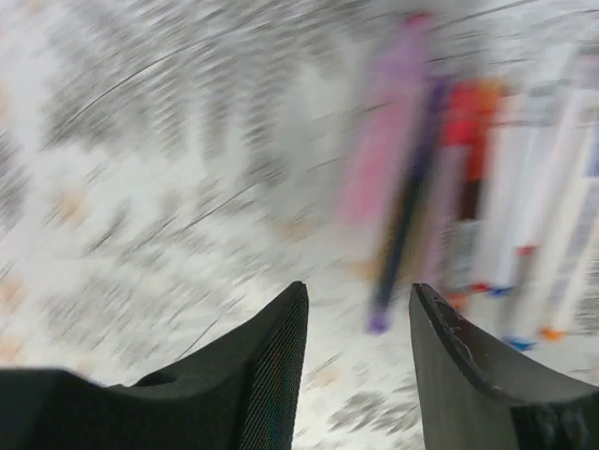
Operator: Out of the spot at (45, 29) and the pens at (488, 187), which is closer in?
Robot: The pens at (488, 187)
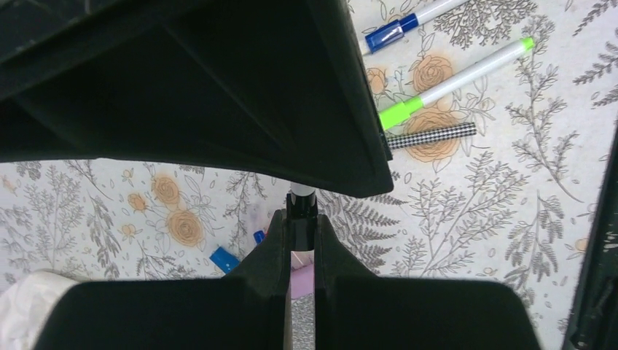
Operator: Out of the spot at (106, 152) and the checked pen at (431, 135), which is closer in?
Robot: The spot at (106, 152)
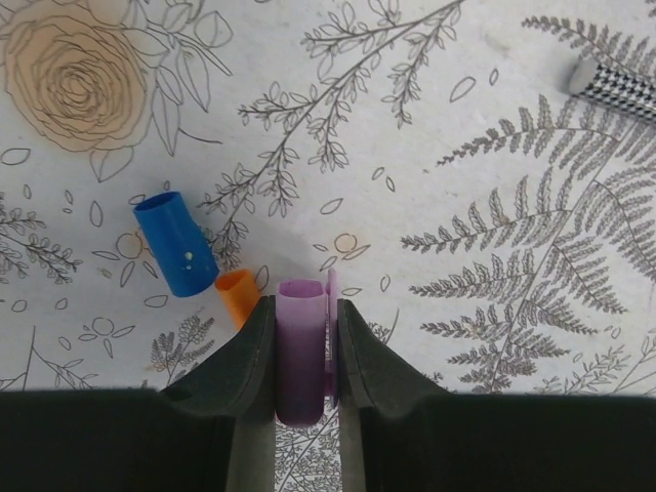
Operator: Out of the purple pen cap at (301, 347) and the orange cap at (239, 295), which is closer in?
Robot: The purple pen cap
